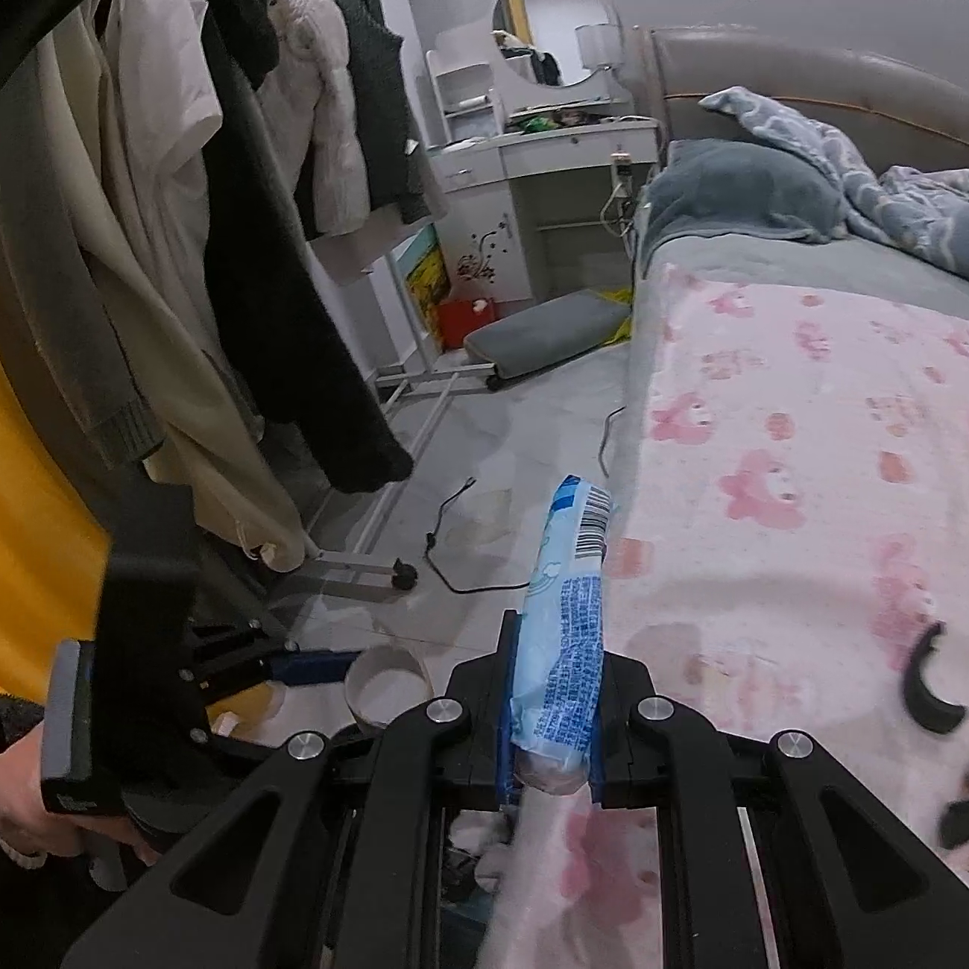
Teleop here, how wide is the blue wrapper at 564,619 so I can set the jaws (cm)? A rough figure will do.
2 centimeters
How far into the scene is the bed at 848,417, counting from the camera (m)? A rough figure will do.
0.27 meters
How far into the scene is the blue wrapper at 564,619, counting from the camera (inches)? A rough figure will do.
4 inches
